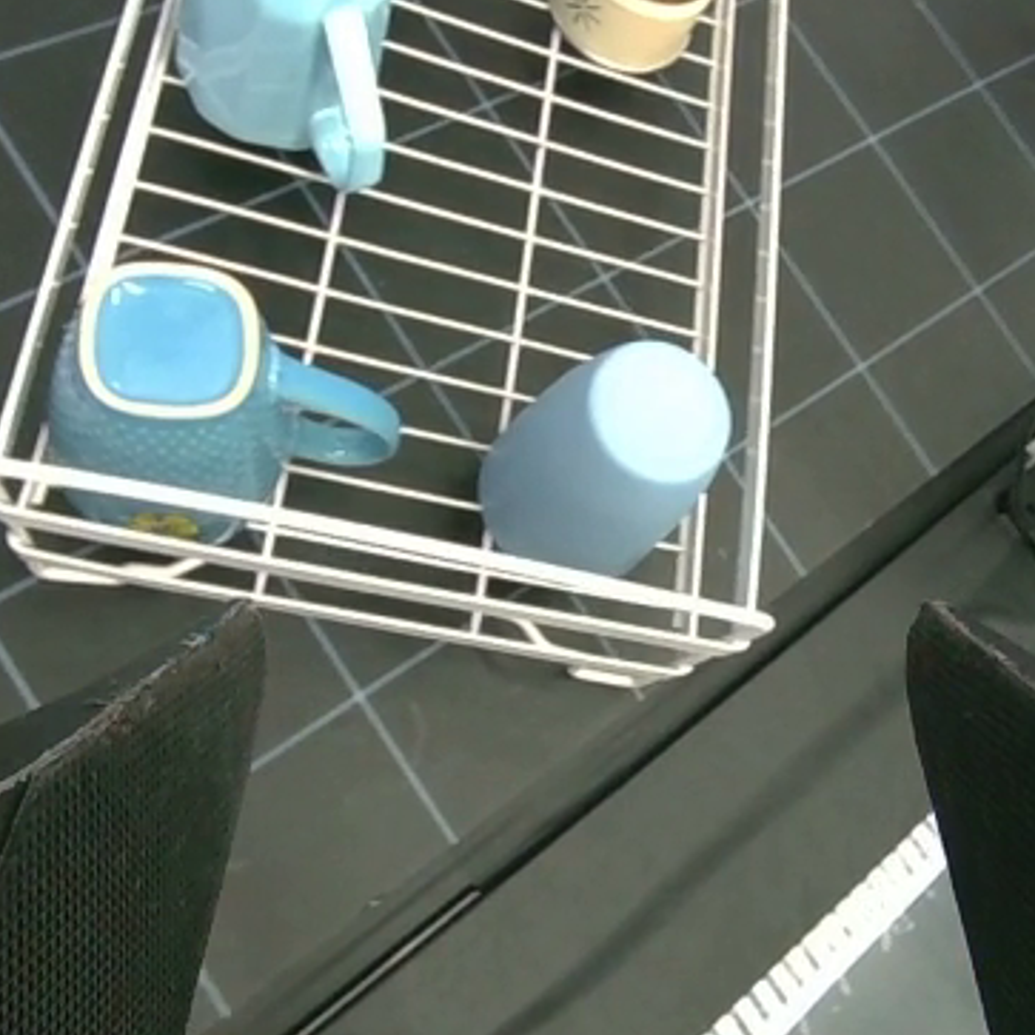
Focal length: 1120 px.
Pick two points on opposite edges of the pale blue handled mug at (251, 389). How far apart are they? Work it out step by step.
Physical size ≈ 11.5 cm
Edge pixels: (59, 353), (398, 417)
Size in the image = √((398 − 59)² + (417 − 353)²) = 345 px
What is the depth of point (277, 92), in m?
0.439
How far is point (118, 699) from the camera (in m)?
0.105
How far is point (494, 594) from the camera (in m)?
0.494
